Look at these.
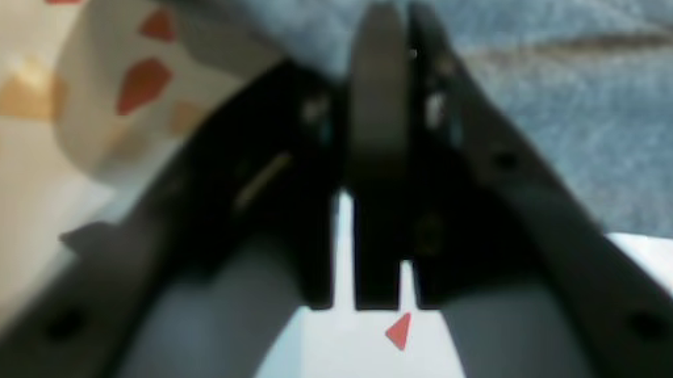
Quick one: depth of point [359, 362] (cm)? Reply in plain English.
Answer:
Its depth is about 15.2 centimetres.
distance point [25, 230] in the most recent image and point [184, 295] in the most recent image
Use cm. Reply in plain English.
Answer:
Estimated: 7.1 centimetres.
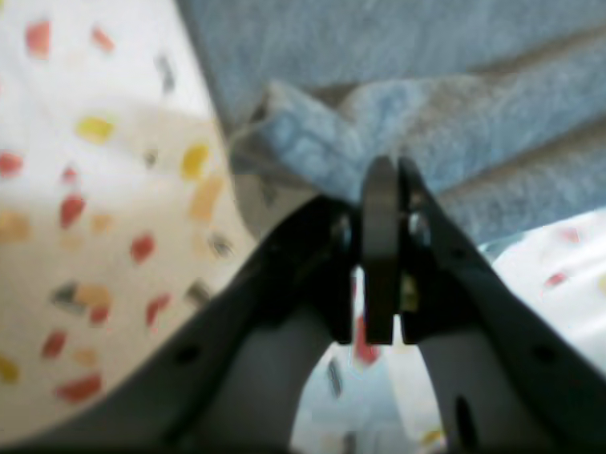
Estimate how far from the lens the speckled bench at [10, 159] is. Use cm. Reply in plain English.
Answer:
Close to 16.0 centimetres.
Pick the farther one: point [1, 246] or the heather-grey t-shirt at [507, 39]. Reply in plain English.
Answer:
That's point [1, 246].
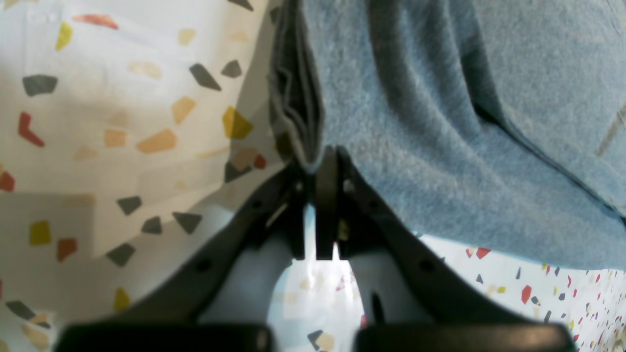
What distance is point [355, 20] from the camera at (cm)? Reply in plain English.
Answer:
The depth is 12.3 centimetres.
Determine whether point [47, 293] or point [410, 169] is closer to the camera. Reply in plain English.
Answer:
Should be point [47, 293].
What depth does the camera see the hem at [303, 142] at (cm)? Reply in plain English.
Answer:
Close to 11.2 centimetres.
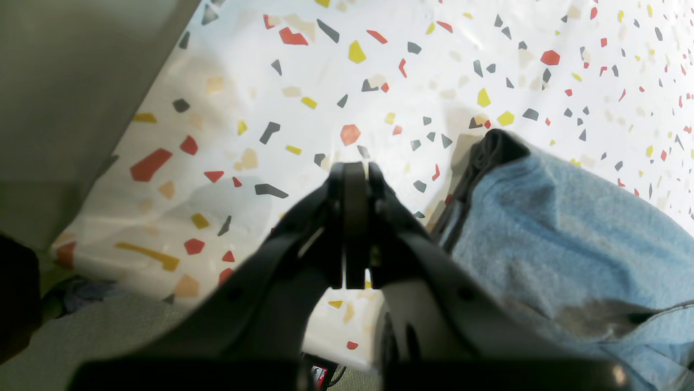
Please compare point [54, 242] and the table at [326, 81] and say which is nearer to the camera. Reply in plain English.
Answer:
Point [54, 242] is closer.
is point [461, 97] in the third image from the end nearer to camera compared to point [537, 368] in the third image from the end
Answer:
no
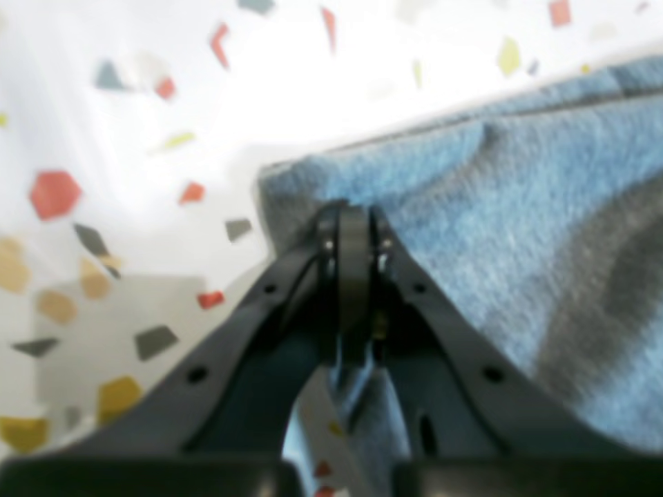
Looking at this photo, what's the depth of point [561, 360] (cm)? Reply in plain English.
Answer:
13.3 centimetres or so.
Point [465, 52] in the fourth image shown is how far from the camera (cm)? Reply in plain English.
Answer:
Roughly 20.5 centimetres.
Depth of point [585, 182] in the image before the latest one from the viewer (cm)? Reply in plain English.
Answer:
Point [585, 182] in the image before the latest one sits about 23.4 centimetres away.
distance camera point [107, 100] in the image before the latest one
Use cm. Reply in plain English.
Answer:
It's about 15.1 centimetres away.
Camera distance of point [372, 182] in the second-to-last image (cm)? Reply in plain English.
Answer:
It's roughly 10.7 centimetres from the lens.
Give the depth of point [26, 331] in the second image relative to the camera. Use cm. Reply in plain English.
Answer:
Point [26, 331] in the second image sits about 16.7 centimetres away.
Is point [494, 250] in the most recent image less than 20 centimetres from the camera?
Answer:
yes
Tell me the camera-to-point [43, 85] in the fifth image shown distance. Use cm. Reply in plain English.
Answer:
I'd say 9.1 centimetres.
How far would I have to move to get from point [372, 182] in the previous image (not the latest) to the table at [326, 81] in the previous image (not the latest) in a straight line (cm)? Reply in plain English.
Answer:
Best guess: 10.1 centimetres.
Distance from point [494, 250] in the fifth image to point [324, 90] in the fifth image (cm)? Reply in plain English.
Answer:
Approximately 7.5 centimetres.
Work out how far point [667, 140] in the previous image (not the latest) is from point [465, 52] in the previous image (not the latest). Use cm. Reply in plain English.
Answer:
23.5 centimetres
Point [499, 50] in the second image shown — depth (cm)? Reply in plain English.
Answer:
13.7 centimetres from the camera.
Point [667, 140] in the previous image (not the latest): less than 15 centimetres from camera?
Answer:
no
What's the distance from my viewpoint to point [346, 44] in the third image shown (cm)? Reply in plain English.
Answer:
It's 12.1 centimetres away.
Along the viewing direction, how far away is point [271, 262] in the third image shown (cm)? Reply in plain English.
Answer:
Roughly 9.1 centimetres from the viewpoint.
